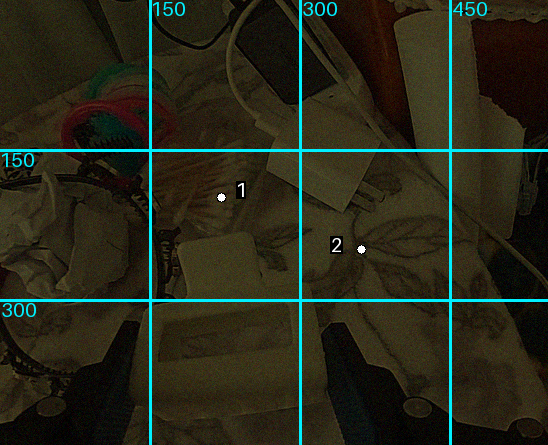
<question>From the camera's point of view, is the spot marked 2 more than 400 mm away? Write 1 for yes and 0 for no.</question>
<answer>0</answer>
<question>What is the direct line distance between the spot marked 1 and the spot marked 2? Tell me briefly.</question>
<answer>About 79 mm, straight-line.</answer>
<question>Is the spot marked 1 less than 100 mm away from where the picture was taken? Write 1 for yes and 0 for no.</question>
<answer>0</answer>
